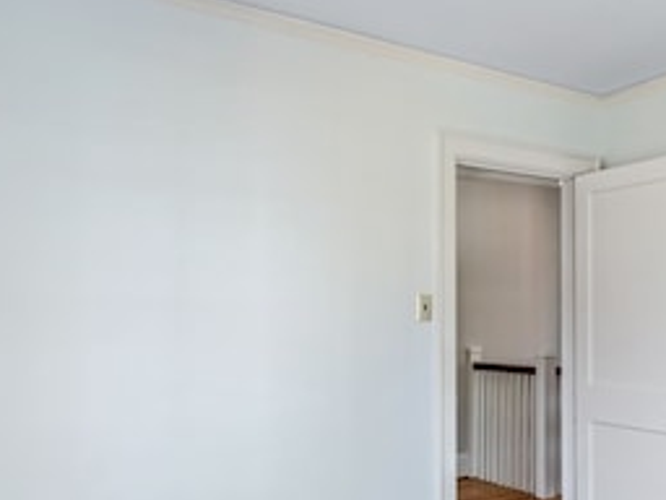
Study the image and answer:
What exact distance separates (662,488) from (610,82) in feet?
6.96

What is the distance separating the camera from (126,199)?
10.0 feet

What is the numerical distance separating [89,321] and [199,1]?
1290 mm

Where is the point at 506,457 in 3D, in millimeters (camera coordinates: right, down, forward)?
(1325, 1587, 5571)

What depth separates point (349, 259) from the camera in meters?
3.42

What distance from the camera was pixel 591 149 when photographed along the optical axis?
4111 millimetres

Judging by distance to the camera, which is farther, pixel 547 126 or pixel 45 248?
pixel 547 126

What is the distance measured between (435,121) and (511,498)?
9.57ft

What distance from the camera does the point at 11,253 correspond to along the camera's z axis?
9.49 ft

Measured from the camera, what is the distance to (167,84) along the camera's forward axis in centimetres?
316

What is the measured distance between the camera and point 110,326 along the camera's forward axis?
2990mm

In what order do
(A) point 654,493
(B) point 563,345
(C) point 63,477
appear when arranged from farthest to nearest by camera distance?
1. (B) point 563,345
2. (A) point 654,493
3. (C) point 63,477

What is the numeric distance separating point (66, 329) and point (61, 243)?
30 centimetres

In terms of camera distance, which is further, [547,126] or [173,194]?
[547,126]

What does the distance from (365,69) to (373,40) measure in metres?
0.13

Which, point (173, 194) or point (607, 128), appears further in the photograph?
point (607, 128)

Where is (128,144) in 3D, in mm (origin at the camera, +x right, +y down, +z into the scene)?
(-705, -370, 3084)

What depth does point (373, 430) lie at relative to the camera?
11.1 ft

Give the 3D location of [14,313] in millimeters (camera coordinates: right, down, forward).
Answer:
(-1032, 233, 2872)

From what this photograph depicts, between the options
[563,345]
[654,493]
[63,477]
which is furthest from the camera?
[563,345]

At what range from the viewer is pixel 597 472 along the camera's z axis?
379 centimetres

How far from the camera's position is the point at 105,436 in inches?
116

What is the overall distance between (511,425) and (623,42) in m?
3.15
